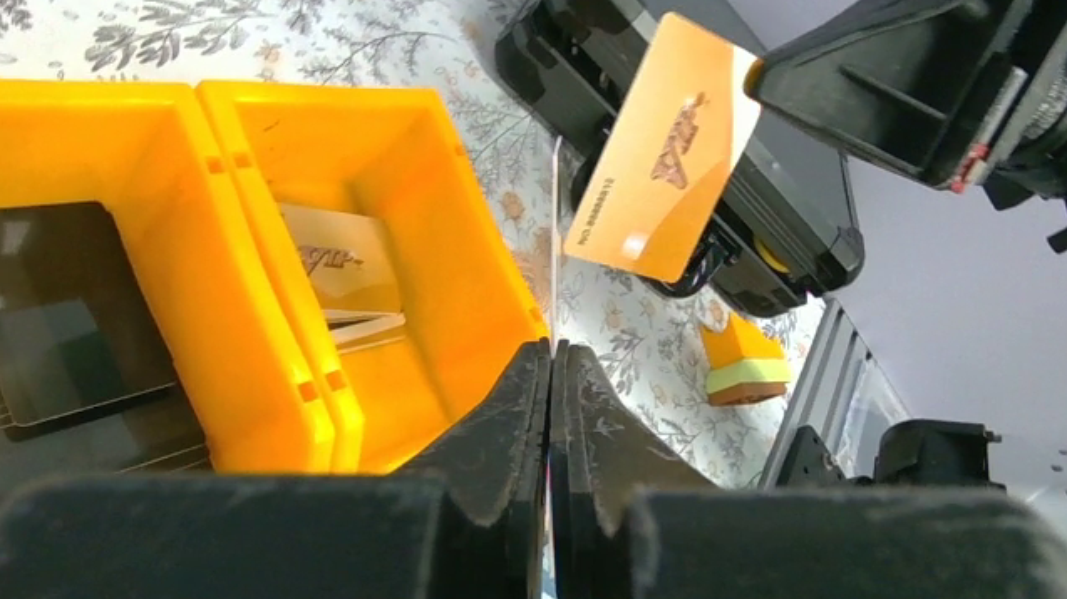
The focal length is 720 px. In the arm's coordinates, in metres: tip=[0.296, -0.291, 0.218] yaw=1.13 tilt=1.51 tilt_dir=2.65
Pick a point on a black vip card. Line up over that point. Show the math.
Black vip card: at (72, 338)
Going straight down, the gripper lands at: (222, 539)
Error right in the image ~ -0.070 m
Error up in the image ~ 0.060 m
Image right, in the arm's axes = (cos(yaw), sin(yaw)) = (cos(1.13), sin(1.13)) = (0.427, 0.904)
Image up, in the arm's axes = (-sin(yaw), cos(yaw)) = (-0.904, 0.427)
Move = error right * image right + error up * image up = -0.070 * (0.427, 0.904) + 0.060 * (-0.904, 0.427) = (-0.084, -0.038) m
Target = tip + move = (0.296, -0.291) + (-0.084, -0.038) = (0.212, -0.329) m
Distance to move = sqrt((-0.084)**2 + (-0.038)**2) = 0.092 m
Lined up already (within 0.02 m)? 0.092 >= 0.02, so no
